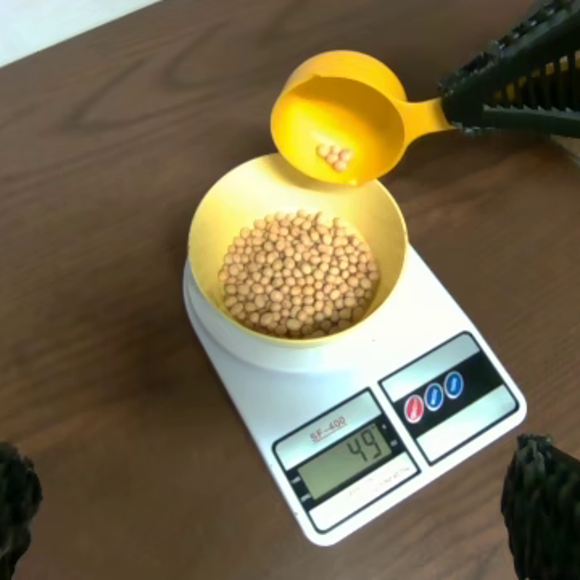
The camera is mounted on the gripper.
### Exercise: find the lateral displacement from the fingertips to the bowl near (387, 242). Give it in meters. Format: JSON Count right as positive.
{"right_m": 0.067}

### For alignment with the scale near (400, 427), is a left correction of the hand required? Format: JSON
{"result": false}

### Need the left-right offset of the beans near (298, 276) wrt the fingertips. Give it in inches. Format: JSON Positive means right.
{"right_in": 0.6}

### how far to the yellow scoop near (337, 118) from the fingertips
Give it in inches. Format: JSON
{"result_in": 7.8}

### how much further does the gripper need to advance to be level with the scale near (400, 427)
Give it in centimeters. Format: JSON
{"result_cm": 16.8}

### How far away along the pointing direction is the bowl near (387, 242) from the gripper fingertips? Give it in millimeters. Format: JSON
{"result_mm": 213}

